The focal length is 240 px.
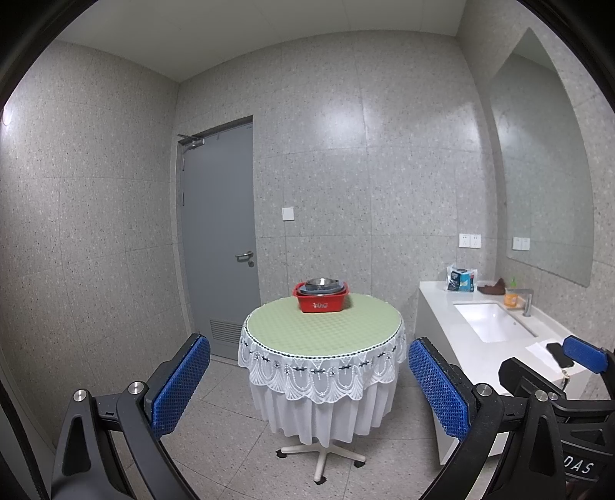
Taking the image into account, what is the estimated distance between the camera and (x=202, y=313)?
2071 millimetres

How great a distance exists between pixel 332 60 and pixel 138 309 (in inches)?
100.32

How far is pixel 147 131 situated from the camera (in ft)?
5.291

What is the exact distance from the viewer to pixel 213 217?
191.1 cm

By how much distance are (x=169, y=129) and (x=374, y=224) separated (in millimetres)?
2118

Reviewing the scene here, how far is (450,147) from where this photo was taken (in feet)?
4.141

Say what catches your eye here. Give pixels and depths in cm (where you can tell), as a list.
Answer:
- sink (491, 321)
- green cloth (325, 327)
- red plastic basin (321, 299): 85.8 cm
- grey door (218, 239): 191.2 cm

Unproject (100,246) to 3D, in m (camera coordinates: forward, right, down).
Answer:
(1.313, -1.538, -0.113)

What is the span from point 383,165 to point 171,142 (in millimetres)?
1981

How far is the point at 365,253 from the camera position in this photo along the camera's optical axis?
151.6cm

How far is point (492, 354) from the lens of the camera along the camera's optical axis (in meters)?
0.564

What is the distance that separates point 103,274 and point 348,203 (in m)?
1.855

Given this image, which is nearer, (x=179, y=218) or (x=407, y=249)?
(x=407, y=249)

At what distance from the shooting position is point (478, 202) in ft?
4.089

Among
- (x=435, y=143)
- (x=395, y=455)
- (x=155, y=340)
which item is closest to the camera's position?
(x=395, y=455)

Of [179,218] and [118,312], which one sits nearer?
[118,312]

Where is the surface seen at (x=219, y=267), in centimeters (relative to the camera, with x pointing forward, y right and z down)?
(193.8, -74.1, 4.9)

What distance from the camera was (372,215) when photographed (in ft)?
4.854
